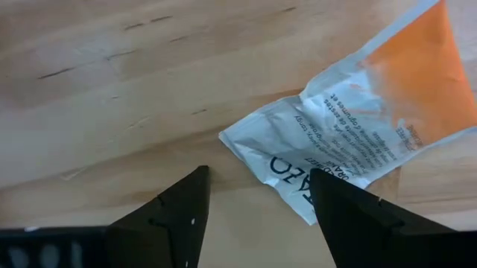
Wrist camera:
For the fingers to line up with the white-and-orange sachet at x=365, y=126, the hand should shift 3 cm to the right.
